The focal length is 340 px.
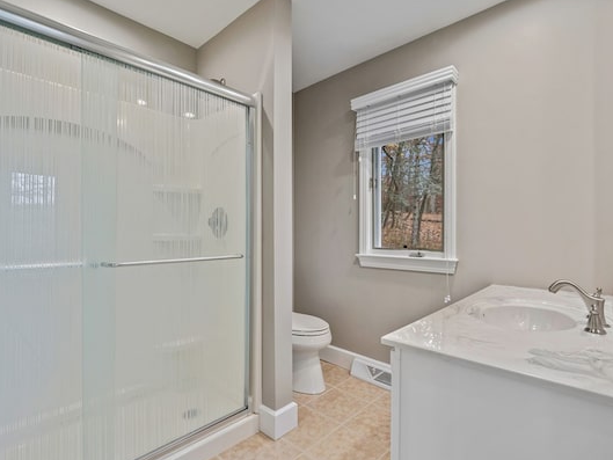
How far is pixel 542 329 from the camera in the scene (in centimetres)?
140

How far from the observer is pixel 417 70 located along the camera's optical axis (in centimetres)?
222

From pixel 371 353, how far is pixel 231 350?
3.77ft

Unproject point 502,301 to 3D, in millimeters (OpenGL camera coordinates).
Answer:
(899, -331, -1499)

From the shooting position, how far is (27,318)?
1.17 meters

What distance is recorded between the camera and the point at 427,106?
2120 mm

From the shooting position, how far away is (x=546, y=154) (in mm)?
1700

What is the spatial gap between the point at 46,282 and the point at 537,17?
2543 mm

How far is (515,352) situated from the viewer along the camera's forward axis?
0.85 meters

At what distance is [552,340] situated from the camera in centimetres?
95

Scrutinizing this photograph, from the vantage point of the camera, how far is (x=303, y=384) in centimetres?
223

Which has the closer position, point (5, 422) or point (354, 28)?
point (5, 422)

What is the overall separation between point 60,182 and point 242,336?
1.08 metres

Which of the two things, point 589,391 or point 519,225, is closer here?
point 589,391

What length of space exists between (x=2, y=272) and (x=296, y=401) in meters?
1.64

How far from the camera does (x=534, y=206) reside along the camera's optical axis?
1736mm

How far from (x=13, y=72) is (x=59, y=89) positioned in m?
0.12

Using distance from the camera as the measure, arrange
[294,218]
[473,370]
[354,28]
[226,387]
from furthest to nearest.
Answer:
[294,218] > [354,28] > [226,387] > [473,370]

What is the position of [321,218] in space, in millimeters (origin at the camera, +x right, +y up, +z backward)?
(132, 94, -2831)

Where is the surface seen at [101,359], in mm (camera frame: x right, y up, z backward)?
(-789, -503, -1323)

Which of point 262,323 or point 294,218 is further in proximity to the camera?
point 294,218

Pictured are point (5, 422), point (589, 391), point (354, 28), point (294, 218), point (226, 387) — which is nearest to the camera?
point (589, 391)

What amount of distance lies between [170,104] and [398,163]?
1.53 meters
